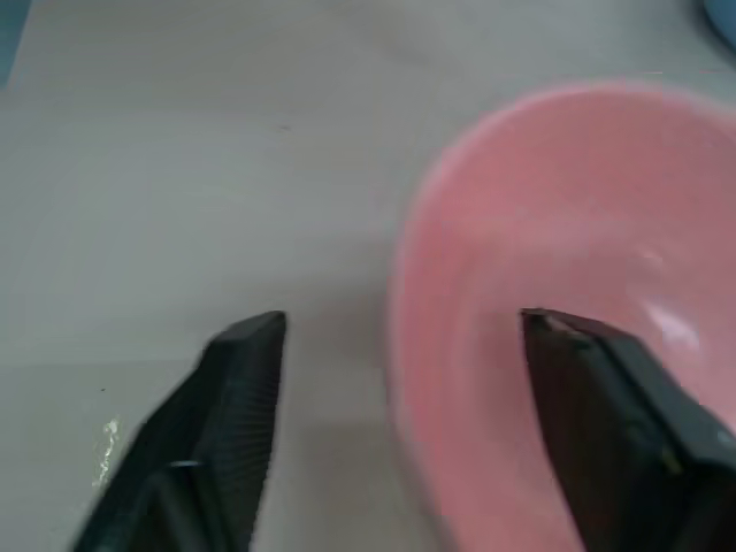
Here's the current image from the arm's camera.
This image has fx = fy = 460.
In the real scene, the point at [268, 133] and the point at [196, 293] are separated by 6cm, point to point.
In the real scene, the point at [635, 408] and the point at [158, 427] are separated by 7cm, point to point.
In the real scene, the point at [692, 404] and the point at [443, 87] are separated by 14cm, point to point.
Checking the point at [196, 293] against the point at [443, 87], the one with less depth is the point at [196, 293].
